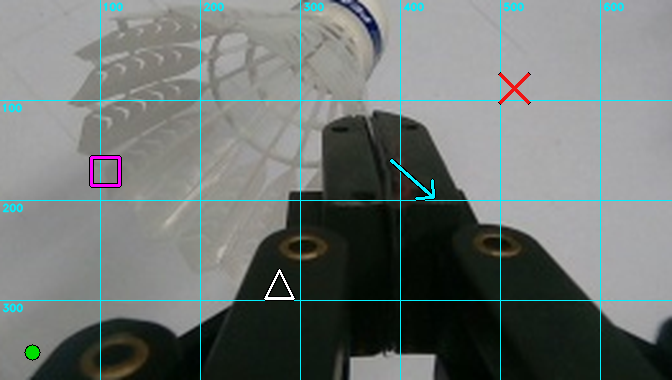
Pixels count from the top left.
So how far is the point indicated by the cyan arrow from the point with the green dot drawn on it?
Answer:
14.9 centimeters.
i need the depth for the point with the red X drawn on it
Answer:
25.6 centimeters.
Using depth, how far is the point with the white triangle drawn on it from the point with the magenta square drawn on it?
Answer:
14.6 centimeters.
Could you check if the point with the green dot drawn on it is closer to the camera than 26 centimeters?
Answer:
Yep.
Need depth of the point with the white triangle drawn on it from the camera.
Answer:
7.2 centimeters.
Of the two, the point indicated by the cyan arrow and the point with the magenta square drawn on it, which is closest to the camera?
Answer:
The point indicated by the cyan arrow.
